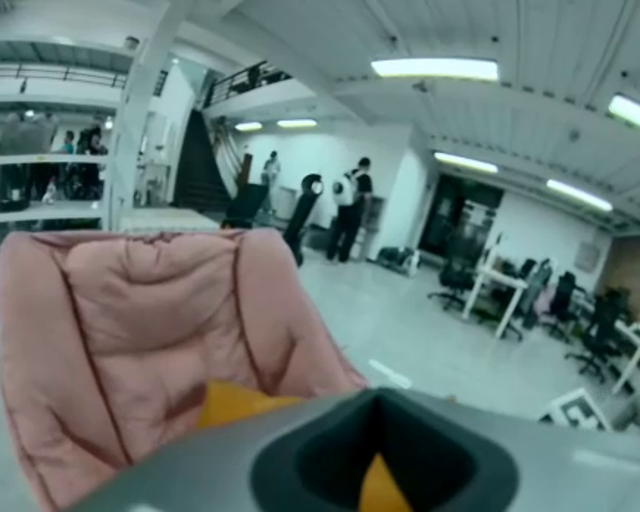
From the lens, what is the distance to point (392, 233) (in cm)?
414.0

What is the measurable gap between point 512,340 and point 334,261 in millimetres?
2884

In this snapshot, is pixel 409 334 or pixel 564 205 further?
pixel 564 205

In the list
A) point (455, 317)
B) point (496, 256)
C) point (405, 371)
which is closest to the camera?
point (405, 371)

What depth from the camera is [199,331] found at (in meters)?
0.468

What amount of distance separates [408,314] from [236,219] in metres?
1.991

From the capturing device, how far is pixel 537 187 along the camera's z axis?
114.94 inches

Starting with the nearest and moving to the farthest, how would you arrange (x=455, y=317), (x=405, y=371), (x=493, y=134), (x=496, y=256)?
(x=405, y=371), (x=496, y=256), (x=455, y=317), (x=493, y=134)

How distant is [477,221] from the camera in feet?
12.677

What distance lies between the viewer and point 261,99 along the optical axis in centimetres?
406.1

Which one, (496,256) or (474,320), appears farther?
(474,320)

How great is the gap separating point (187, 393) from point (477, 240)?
501.7cm

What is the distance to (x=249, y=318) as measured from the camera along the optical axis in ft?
1.754

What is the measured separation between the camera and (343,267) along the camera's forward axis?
134.70 inches

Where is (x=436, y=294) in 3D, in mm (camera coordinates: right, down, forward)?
(1703, 567, 2914)

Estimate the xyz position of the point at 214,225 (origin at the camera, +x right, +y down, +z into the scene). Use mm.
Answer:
(-730, -212, 1521)

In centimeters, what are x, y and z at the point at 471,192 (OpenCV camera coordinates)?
(314.7, -147.1, 394.4)

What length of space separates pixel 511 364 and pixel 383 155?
3773 mm

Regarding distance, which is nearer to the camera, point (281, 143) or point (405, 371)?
point (405, 371)

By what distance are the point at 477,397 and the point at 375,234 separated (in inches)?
125.22

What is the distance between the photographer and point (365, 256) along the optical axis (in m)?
4.070

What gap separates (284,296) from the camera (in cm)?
54.8

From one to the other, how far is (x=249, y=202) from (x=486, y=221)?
4.376 meters
